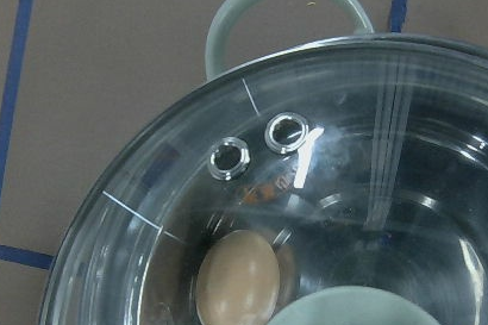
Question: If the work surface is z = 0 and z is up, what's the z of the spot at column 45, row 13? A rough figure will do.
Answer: Approx. 0 centimetres.

